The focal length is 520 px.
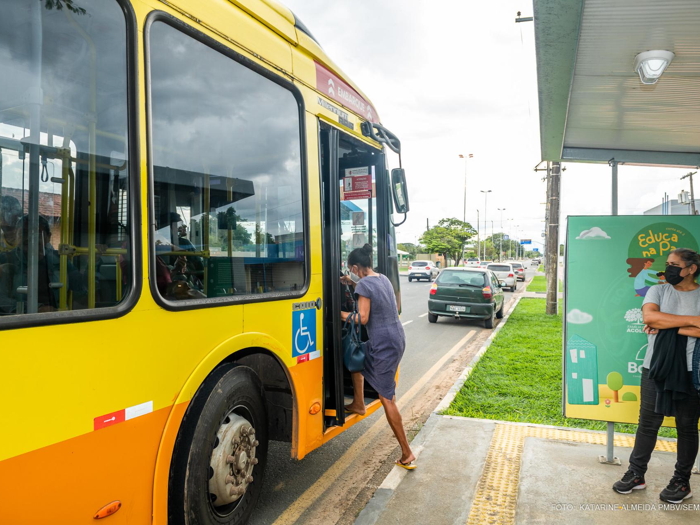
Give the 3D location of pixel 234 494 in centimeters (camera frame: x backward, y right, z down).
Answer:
(-306, -68, 137)

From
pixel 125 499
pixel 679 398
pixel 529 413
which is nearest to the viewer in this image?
pixel 125 499

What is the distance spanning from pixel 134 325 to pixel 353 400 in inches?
104

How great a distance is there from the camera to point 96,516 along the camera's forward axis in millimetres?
2170

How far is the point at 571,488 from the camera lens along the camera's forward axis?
393cm

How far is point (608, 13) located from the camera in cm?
293

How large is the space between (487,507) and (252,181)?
2.75 metres

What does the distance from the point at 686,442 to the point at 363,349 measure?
2421 mm

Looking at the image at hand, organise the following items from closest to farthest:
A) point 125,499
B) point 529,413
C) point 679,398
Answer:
point 125,499 < point 679,398 < point 529,413

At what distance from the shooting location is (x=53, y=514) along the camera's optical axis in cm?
199

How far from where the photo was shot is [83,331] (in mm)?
2096

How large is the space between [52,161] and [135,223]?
0.42m

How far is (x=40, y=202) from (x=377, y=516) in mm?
2813

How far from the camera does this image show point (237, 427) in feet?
10.1

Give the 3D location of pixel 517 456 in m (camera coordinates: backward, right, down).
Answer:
(-4.53, 1.46, 1.69)

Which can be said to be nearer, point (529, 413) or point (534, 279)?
point (529, 413)

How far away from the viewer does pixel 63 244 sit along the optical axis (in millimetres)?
2106

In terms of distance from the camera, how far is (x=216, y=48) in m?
2.94

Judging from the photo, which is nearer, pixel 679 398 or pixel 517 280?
pixel 679 398

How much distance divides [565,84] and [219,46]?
253cm

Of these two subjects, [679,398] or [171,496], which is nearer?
[171,496]

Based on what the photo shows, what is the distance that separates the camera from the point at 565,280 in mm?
4648

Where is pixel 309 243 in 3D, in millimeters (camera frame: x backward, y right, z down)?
(-3846, -297, -142)
